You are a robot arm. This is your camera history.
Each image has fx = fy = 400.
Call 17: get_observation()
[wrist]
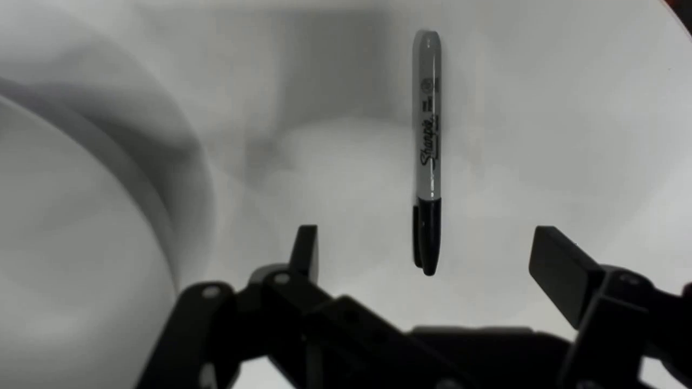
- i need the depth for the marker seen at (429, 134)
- The depth is 206 mm.
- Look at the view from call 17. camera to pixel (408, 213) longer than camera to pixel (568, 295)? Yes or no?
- Yes.
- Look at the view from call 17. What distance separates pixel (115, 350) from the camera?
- Its depth is about 202 mm.
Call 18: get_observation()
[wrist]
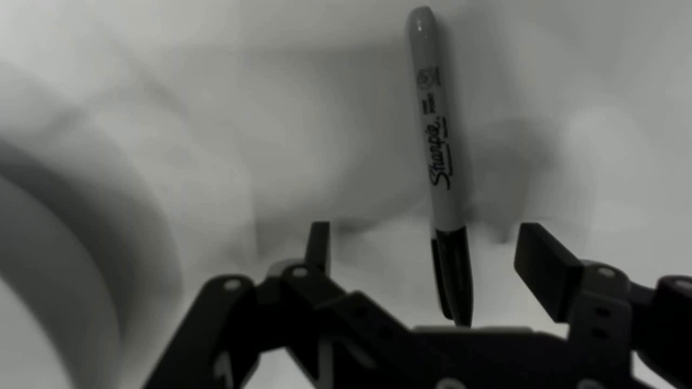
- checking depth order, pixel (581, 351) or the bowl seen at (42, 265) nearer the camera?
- Pixel (581, 351) is closer.
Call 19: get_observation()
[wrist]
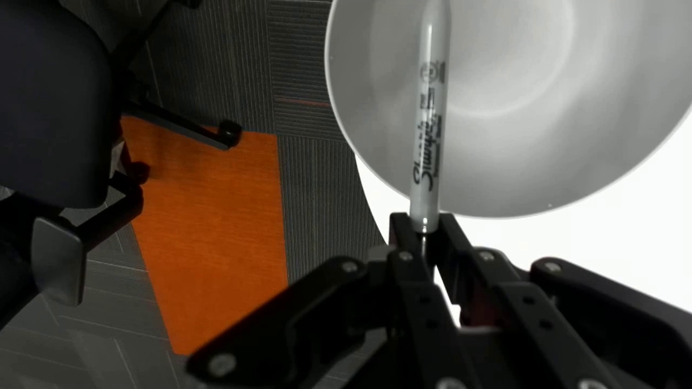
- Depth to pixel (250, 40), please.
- That's 1019 mm.
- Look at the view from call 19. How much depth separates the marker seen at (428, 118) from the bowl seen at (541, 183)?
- 83 mm more distance.
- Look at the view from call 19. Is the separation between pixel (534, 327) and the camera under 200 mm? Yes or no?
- Yes.
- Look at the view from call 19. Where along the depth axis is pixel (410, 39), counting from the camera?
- About 246 mm from the camera.
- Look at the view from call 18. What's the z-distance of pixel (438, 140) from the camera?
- The depth is 154 mm.
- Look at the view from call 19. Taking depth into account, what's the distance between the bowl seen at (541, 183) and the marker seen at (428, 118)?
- It comes to 120 mm.
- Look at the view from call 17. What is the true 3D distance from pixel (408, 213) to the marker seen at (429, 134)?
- Just about 49 mm.
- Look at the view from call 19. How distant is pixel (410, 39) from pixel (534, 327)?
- Around 202 mm, point to point.
